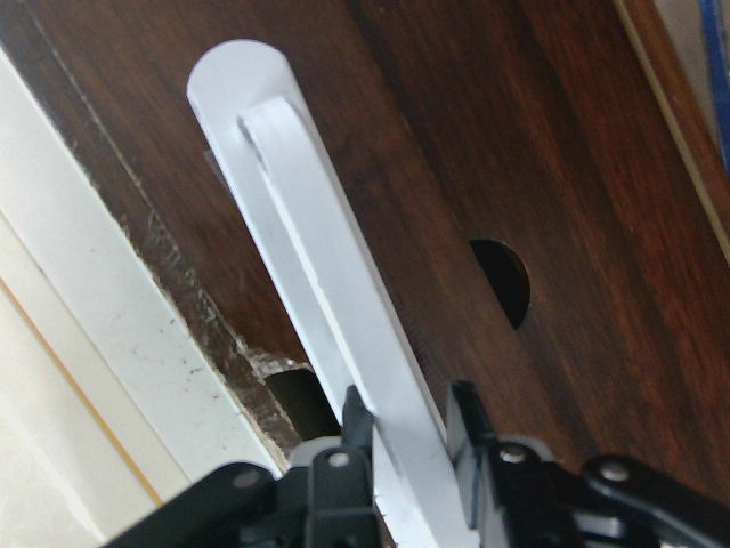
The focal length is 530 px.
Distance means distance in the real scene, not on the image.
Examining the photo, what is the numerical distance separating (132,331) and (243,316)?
0.037 metres

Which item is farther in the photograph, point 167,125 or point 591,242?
point 591,242

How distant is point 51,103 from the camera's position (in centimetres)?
16.2

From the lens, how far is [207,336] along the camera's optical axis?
17.5 centimetres

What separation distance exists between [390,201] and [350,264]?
0.050m

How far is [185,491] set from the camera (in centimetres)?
10.0

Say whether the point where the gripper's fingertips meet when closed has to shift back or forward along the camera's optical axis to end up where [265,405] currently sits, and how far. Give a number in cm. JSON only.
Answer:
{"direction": "forward", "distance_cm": 2.1}

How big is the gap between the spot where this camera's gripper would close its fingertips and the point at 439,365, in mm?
35

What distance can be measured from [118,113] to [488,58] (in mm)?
124

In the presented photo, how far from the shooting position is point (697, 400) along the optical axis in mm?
215

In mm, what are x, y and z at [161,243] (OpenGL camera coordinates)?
(-68, 9, -171)

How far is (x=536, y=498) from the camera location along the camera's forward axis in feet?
0.292

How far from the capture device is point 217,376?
18.1 cm

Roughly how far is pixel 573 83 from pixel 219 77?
4.87 inches

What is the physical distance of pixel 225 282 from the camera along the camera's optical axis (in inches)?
6.89

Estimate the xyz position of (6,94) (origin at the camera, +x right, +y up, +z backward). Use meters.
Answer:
(-0.113, 0.055, -0.163)

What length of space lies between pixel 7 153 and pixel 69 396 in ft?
0.260

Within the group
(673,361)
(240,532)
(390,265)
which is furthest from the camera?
(673,361)

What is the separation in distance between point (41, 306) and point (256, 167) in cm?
8.6

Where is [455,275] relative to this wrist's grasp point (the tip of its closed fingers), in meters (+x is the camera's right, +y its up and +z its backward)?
(0.017, 0.037, -0.031)

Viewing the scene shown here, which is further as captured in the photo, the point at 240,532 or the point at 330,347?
the point at 330,347

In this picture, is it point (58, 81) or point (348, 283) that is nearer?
point (348, 283)

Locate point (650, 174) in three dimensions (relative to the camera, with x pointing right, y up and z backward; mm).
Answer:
(105, 37, -202)

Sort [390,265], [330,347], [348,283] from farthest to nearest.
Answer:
[390,265], [330,347], [348,283]

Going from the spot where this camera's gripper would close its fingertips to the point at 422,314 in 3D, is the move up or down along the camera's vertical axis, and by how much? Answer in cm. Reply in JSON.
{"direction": "up", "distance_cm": 2.4}

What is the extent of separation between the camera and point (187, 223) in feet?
0.563

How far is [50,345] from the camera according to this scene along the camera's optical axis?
0.565 ft
